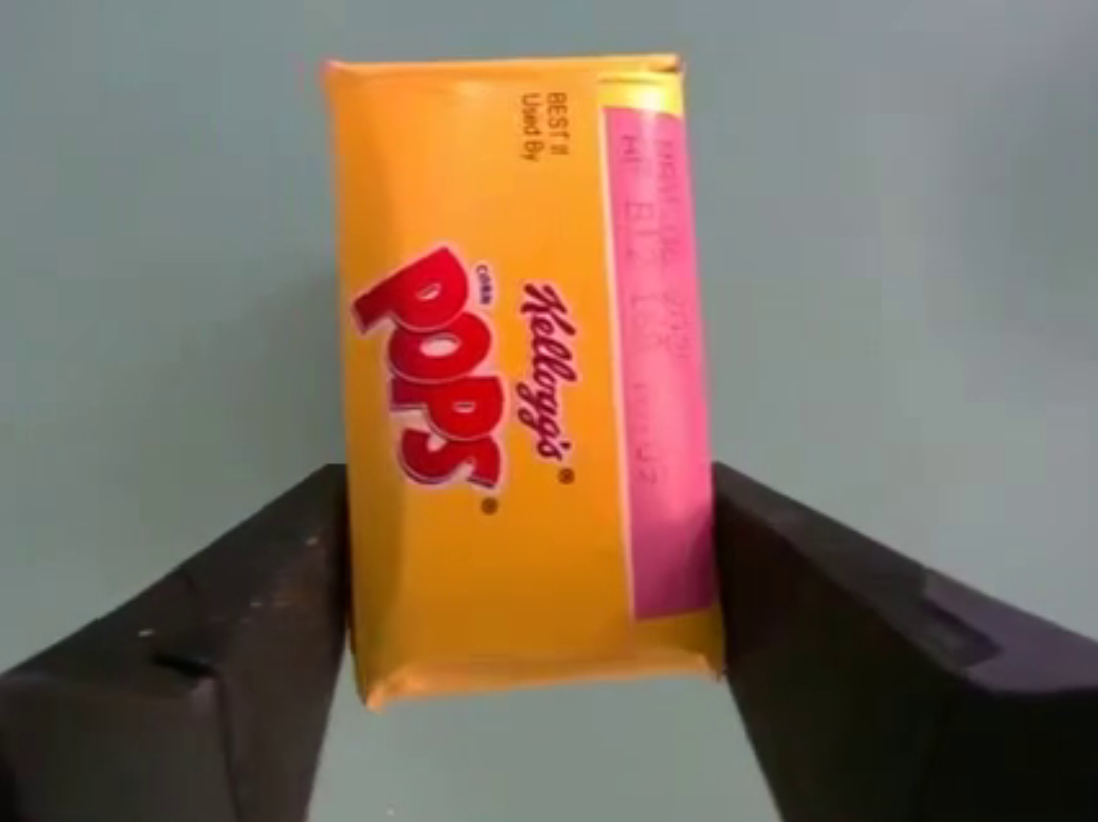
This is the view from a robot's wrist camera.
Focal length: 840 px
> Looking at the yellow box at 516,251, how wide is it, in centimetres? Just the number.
3.9
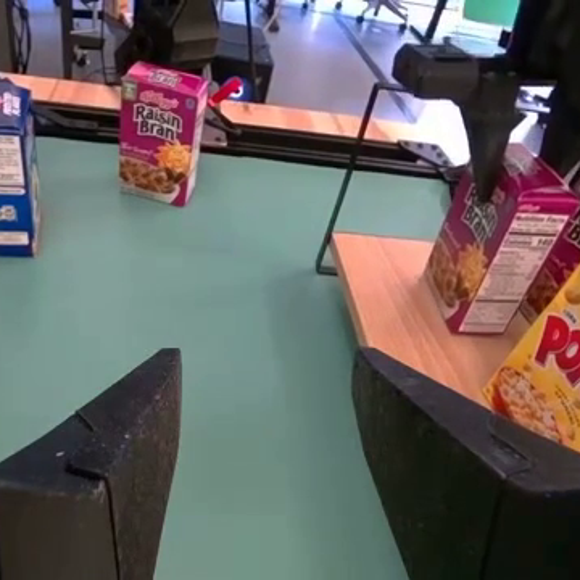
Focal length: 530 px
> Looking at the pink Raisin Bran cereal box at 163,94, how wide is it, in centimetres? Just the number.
7.8
